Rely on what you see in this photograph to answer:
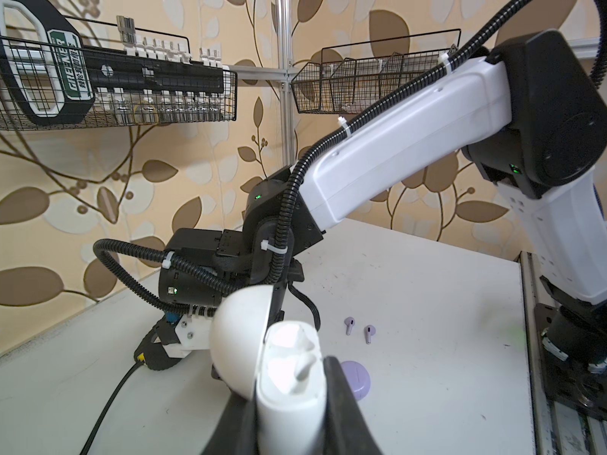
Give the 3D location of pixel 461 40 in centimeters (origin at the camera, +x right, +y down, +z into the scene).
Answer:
(35.4, -39.4, 58.7)

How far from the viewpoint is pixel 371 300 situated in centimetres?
51.5

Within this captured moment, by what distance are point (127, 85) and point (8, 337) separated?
471 millimetres

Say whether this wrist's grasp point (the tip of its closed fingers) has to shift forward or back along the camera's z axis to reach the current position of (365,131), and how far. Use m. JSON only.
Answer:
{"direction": "forward", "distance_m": 0.116}

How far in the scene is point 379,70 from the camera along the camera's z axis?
667 mm

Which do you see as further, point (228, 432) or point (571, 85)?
point (571, 85)

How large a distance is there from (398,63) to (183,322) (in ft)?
2.320

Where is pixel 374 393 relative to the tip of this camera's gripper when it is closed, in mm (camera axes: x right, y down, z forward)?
(102, 163, 262)

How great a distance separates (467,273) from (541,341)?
7.18 inches

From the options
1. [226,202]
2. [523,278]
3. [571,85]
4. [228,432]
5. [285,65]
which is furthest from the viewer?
[285,65]

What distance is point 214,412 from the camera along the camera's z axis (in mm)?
333

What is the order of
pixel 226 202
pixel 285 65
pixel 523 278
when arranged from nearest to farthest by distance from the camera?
pixel 523 278
pixel 226 202
pixel 285 65

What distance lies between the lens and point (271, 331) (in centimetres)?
8.6

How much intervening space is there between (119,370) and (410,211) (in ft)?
2.556

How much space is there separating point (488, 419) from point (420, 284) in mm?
251

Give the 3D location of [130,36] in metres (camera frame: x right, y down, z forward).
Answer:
(-0.251, -0.259, 0.356)

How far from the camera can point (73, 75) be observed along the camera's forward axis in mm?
319

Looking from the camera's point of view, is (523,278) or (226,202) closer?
(523,278)

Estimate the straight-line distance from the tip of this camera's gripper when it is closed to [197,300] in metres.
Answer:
0.176

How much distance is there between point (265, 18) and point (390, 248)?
0.722 meters

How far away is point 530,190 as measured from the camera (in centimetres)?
24.3

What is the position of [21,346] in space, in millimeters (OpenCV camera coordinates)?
(-490, 193, 417)

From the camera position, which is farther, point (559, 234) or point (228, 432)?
point (559, 234)

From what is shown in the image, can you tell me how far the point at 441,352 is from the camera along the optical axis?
1.356 feet

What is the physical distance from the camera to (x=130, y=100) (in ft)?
1.242

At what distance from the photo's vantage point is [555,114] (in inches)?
7.74

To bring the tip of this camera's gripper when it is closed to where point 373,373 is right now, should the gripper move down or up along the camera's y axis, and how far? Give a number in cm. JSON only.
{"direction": "down", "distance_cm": 15.1}
